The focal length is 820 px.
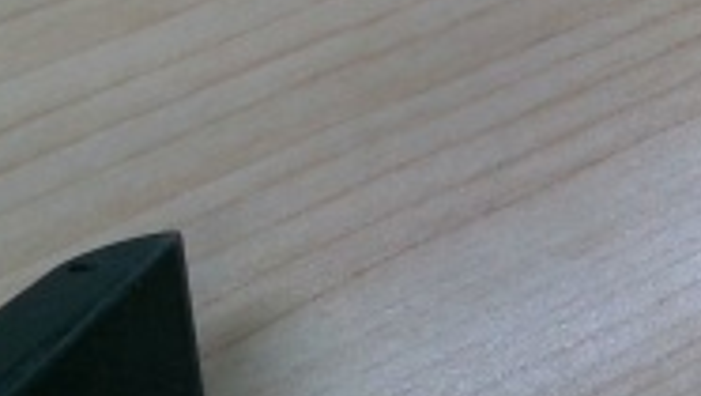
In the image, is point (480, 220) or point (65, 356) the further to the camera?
point (480, 220)

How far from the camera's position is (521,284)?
10.1 cm

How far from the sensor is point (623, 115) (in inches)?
4.31

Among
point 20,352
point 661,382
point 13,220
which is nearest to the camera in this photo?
point 20,352

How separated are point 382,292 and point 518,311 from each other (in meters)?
0.017

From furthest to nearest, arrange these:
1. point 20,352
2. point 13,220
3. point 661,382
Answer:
point 13,220, point 661,382, point 20,352

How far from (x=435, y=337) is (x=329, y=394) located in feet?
0.047

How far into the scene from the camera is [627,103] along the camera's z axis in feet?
0.362

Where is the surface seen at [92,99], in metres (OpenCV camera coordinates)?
(-0.036, -0.014, 0.126)

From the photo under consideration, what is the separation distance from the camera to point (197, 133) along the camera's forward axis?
12.0 cm

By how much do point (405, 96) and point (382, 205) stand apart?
1.7 centimetres

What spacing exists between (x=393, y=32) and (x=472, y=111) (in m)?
0.018

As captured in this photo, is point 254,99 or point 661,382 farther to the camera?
point 254,99

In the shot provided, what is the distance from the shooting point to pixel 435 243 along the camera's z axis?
106 mm

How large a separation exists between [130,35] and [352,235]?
1.92 inches

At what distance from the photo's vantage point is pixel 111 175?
0.119m

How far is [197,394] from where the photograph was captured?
0.096m

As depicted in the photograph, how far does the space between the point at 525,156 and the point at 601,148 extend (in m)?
0.010

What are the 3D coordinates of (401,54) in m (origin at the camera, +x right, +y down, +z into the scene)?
(0.008, -0.021, 0.120)

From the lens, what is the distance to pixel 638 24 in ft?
0.381

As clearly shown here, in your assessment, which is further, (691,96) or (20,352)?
(691,96)

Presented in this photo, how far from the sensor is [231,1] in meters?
0.130

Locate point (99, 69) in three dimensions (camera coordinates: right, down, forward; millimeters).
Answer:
(-35, -19, 128)
